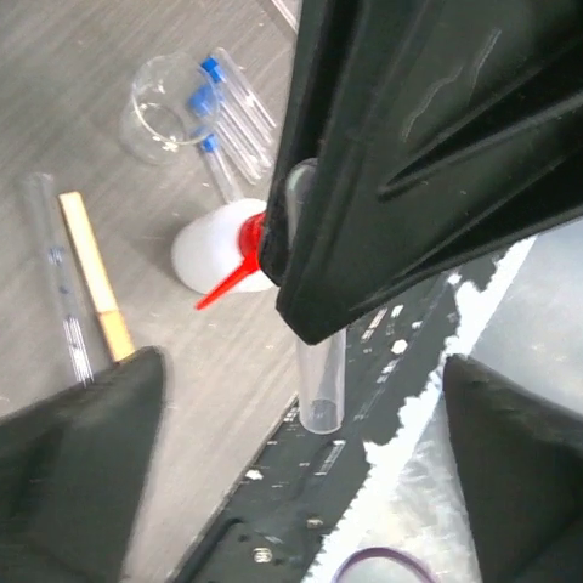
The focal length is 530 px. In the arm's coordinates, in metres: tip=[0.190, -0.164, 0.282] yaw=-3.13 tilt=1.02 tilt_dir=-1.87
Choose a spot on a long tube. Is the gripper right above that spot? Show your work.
Long tube: at (322, 357)
Where the gripper would land: (142, 340)
Offset right in the picture ~ -0.001 m
Offset up in the picture ~ 0.000 m
Picture right, in the arm's axes = (cos(yaw), sin(yaw)) = (cos(-3.13), sin(-3.13)) = (-1.000, -0.012)
Picture up, in the arm's axes = (-sin(yaw), cos(yaw)) = (0.012, -1.000)
Move = offset right * picture right + offset up * picture up = -0.001 * (-1.000, -0.012) + 0.000 * (0.012, -1.000) = (0.001, 0.000) m
New position = tip + move = (0.190, -0.164) + (0.001, 0.000) = (0.191, -0.164) m
Length of the move = sqrt(0.001**2 + 0.000**2) = 0.001 m
Lined up (within 0.02 m)? 0.001 < 0.02, so yes
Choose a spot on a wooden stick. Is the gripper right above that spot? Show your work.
Wooden stick: at (79, 225)
Where the gripper would land: (142, 340)
Offset right in the picture ~ -0.046 m
Offset up in the picture ~ 0.080 m
Picture right, in the arm's axes = (cos(yaw), sin(yaw)) = (cos(-3.13), sin(-3.13)) = (-1.000, -0.012)
Picture up, in the arm's axes = (-sin(yaw), cos(yaw)) = (0.012, -1.000)
Move = offset right * picture right + offset up * picture up = -0.046 * (-1.000, -0.012) + 0.080 * (0.012, -1.000) = (0.047, -0.079) m
New position = tip + move = (0.190, -0.164) + (0.047, -0.079) = (0.237, -0.243) m
Length of the move = sqrt(0.047**2 + (-0.079)**2) = 0.092 m
Lined up (within 0.02 m)? 0.092 >= 0.02, so no
